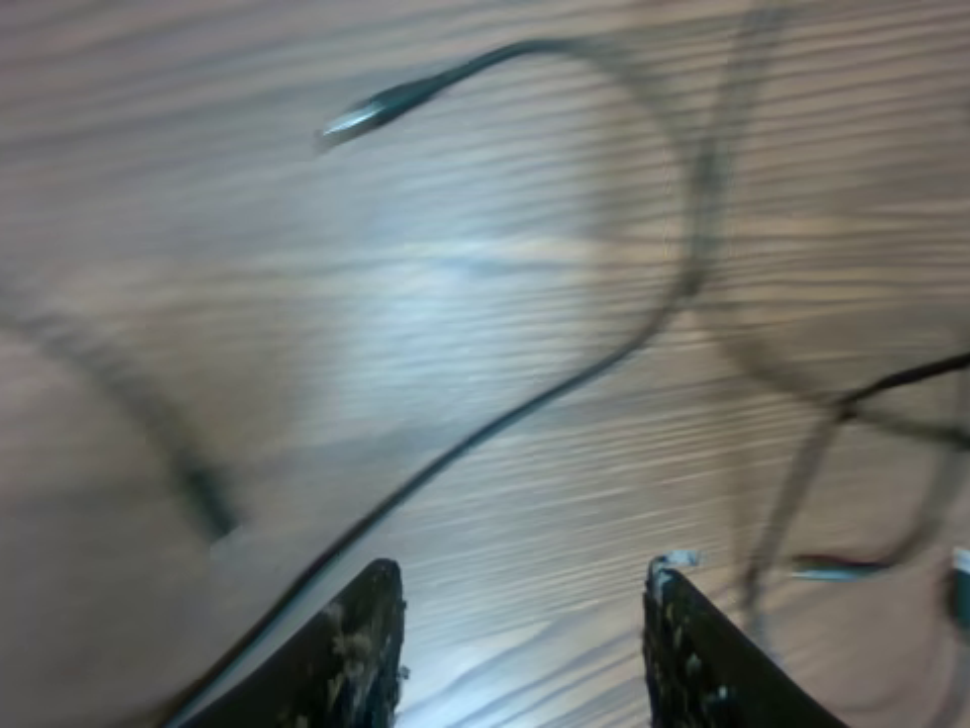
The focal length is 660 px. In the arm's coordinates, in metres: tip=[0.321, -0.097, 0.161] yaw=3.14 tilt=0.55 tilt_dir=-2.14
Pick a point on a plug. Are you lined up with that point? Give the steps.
Plug: pixel (362, 122)
Going straight down, the gripper lands at: (396, 451)
Gap right in the image ≈ -0.014 m
Gap up in the image ≈ 0.127 m
Image right, in the arm's axes = (cos(yaw), sin(yaw)) = (cos(3.14), sin(3.14)) = (-1.000, 0.002)
Image up, in the arm's axes = (-sin(yaw), cos(yaw)) = (-0.002, -1.000)
Move = gap right × image right + gap up × image up = -0.014 × (-1.000, 0.002) + 0.127 × (-0.002, -1.000) = (0.014, -0.127) m
Target = tip + move = (0.321, -0.097) + (0.014, -0.127) = (0.335, -0.224) m
Distance to move = √(0.014² + (-0.127)²) = 0.128 m
Lined up (within 0.02 m)? 0.128 ≥ 0.02, so no
